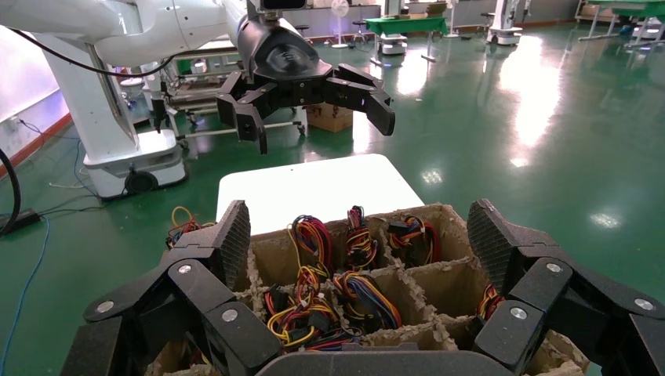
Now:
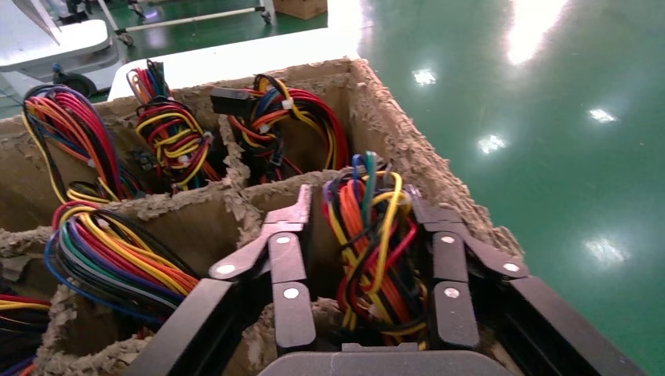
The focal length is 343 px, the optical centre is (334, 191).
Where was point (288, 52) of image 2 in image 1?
[349, 172]
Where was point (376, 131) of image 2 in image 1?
[462, 243]
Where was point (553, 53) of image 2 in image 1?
[549, 167]
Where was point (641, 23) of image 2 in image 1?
[621, 146]
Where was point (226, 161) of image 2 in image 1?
[385, 255]
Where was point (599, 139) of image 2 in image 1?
[600, 244]
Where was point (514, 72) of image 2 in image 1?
[517, 183]
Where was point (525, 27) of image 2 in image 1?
[523, 144]
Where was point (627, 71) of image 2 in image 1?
[616, 185]
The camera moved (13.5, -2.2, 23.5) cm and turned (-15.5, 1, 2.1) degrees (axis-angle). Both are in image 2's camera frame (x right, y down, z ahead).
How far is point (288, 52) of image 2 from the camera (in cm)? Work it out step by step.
Match in image 1: (349, 172)
Lens distortion: small
Without the rotation = (349, 172) rotated by (15.5, -1, -2.1) degrees = (341, 75)
Disparity in x = 341 - 288 = 53 px
Pixels from centre = 341 - 334 = 7 px
Depth = (focal length * move right - pixels from centre * move ahead) / disparity = (343 * 13.5 - 7 * 23.5) / 53 = (4630.5 - 164.5) / 53 = 4466 / 53 = 84.3 cm
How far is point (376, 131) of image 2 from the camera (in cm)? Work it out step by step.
Match in image 1: (462, 243)
Lens distortion: small
Without the rotation = (462, 243) rotated by (15.5, -1, -2.1) degrees = (455, 145)
Disparity in x = 455 - 376 = 79 px
Pixels from centre = 455 - 334 = 121 px
Depth = (focal length * move right - pixels from centre * move ahead) / disparity = (343 * 13.5 - 121 * 23.5) / 79 = (4630.5 - 2843.5) / 79 = 1787 / 79 = 22.6 cm
